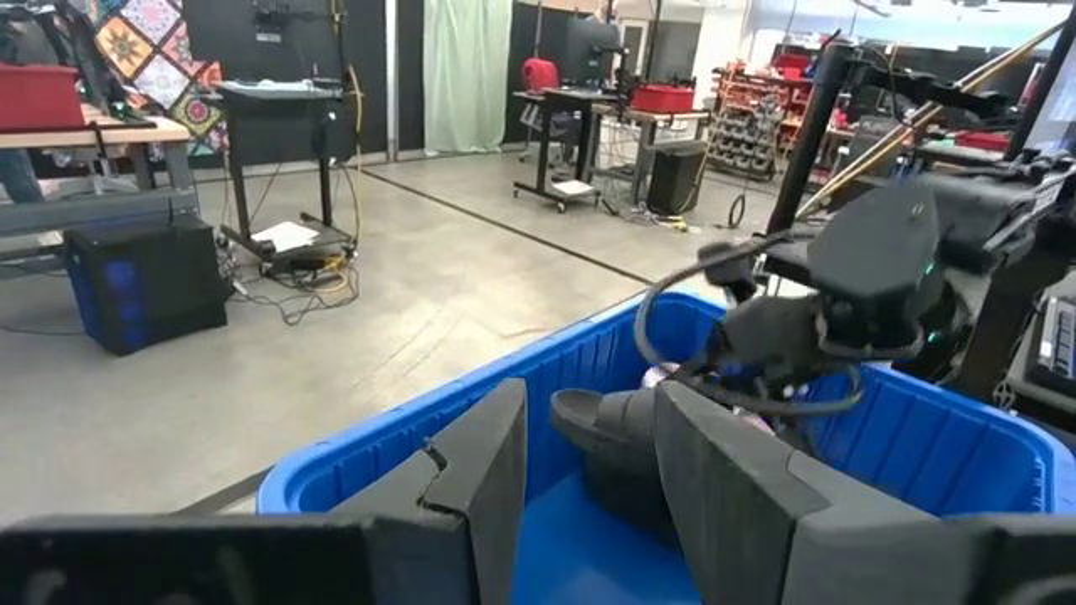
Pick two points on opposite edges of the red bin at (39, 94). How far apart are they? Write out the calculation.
Physical span ≈ 22.9 cm
Edge pixels: (42, 66), (42, 130)
Apparent span = 130 - 66 = 64 px
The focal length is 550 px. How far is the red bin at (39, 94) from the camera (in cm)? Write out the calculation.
Distance = focal length · physical span / apparent span = 550 · 22.9 / 64 = 196.8 cm
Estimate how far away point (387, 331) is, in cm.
265.1
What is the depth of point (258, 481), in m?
1.77
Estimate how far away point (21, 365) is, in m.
2.23
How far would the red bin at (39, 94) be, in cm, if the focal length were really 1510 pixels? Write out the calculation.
Distance = focal length · physical span / apparent span = 1510 · 22.9 / 64 = 540.3 cm
